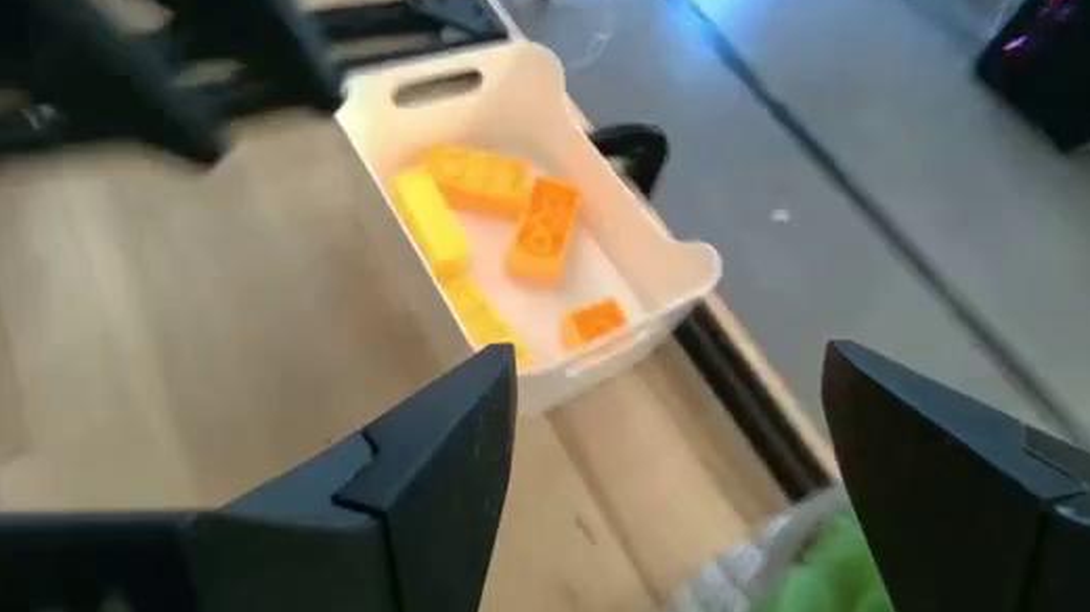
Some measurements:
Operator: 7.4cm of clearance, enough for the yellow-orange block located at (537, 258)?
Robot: Yes
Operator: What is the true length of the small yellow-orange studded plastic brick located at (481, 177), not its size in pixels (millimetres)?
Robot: 61mm
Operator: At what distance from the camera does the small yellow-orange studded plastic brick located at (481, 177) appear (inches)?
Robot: 16.3in
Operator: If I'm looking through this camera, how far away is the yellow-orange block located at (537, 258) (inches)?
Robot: 15.4in
